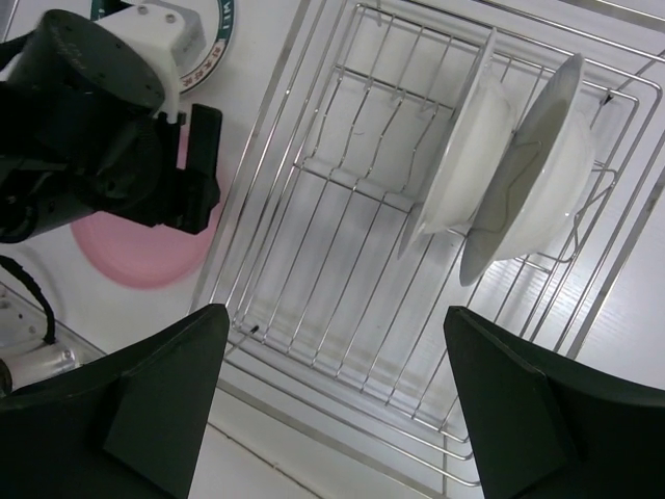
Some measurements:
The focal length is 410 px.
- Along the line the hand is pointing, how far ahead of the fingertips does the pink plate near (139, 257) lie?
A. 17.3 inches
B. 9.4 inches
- B. 9.4 inches
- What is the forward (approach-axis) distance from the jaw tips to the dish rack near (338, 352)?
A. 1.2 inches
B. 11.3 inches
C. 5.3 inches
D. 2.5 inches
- C. 5.3 inches
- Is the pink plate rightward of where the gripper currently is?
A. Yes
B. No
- B. No
